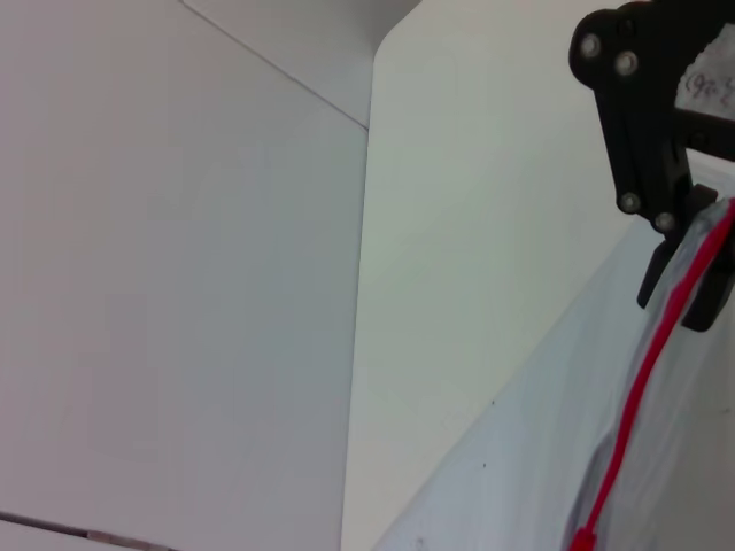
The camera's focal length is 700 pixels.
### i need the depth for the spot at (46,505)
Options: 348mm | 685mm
348mm

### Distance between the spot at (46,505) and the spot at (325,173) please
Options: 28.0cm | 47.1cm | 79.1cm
28.0cm

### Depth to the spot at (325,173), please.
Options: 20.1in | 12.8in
20.1in

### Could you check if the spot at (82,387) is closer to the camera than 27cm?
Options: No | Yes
No

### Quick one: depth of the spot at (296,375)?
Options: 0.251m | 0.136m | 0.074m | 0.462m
0.462m

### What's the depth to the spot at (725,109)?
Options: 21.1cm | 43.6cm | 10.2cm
10.2cm

